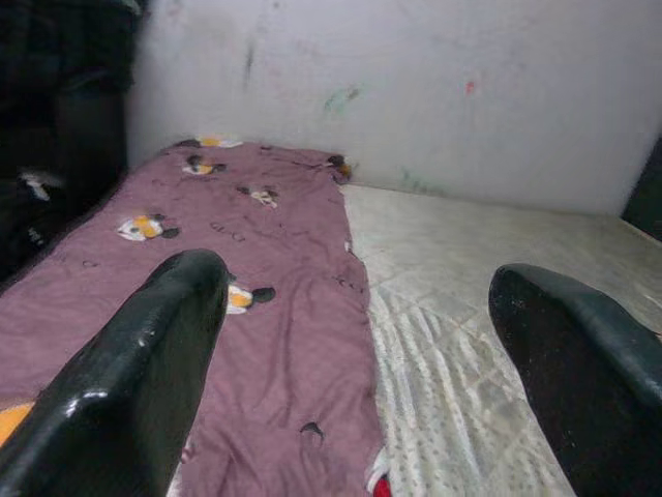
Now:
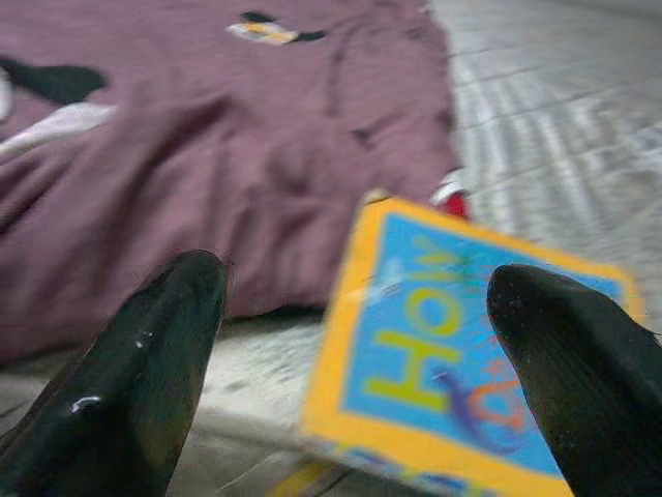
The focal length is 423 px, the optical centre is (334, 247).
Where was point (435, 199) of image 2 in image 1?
[370, 486]
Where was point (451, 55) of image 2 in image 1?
[370, 288]
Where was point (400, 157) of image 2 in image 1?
[342, 447]
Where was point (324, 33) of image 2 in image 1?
[273, 291]
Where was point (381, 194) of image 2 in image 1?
out of view
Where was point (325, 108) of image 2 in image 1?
[284, 404]
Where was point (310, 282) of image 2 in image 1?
out of view
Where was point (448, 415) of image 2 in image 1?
out of view
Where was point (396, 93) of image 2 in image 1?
[334, 368]
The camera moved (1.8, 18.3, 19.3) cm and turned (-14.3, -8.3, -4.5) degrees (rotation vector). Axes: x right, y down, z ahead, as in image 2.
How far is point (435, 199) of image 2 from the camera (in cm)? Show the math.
In image 1: (370, 486)
Lens distortion: small
With the camera's turn undone = (370, 486) rotated by (14.3, 8.3, 4.5) degrees = (413, 369)
Shift in y = 369 − 199 = 170 px
Pixels from centre = 369 − 247 = 122 px
Depth = (focal length × move down − pixels from centre × move ahead) / shift = (423 × 18.3 − 122 × 19.3) / 170 = (7740.9 − 2354.6) / 170 = 5386.3 / 170 = 31.7 cm
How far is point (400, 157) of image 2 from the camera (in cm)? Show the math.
In image 1: (342, 447)
Lens distortion: small
With the camera's turn undone = (342, 447) rotated by (14.3, 8.3, 4.5) degrees = (390, 333)
Shift in y = 333 − 157 = 176 px
Pixels from centre = 333 − 247 = 86 px
Depth = (focal length × move down − pixels from centre × move ahead) / shift = (423 × 18.3 − 86 × 19.3) / 176 = (7740.9 − 1659.8) / 176 = 6081.1 / 176 = 34.6 cm
